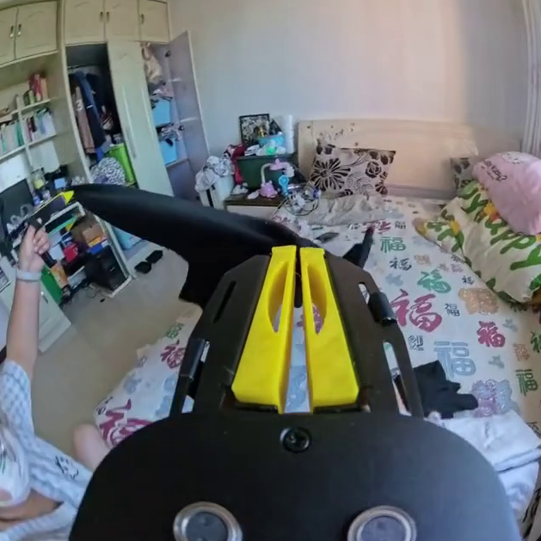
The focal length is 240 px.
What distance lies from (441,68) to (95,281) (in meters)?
3.891

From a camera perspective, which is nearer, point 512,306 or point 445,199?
point 512,306

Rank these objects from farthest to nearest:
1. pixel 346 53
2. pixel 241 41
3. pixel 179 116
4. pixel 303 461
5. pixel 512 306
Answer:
1. pixel 179 116
2. pixel 241 41
3. pixel 346 53
4. pixel 512 306
5. pixel 303 461

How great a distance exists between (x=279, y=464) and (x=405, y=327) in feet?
3.109

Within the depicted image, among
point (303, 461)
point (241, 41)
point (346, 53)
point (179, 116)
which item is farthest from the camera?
point (179, 116)

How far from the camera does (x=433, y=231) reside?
124.4 cm

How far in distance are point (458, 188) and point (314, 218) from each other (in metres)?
1.251

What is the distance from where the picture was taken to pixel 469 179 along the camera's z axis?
135.4 centimetres

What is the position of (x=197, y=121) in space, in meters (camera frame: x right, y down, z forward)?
(-0.905, -1.709, 2.470)

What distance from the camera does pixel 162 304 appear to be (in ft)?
6.579

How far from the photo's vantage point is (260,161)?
2.032 m

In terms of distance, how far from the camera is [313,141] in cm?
202.6

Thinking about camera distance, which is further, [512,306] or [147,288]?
[147,288]

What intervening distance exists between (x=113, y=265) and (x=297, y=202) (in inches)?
73.70

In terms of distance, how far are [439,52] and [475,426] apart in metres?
2.444

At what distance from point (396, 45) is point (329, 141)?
108.3 cm

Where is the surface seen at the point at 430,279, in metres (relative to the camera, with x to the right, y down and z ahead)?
(0.762, 0.052, 1.001)

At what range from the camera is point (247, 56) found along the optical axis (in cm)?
185.0

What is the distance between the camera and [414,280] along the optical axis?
1016 millimetres

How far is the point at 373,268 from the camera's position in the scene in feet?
3.769

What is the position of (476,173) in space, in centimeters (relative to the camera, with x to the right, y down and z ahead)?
(141.2, -66.0, 119.2)

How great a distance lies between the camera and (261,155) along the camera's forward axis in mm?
2018

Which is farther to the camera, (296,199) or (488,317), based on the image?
(296,199)
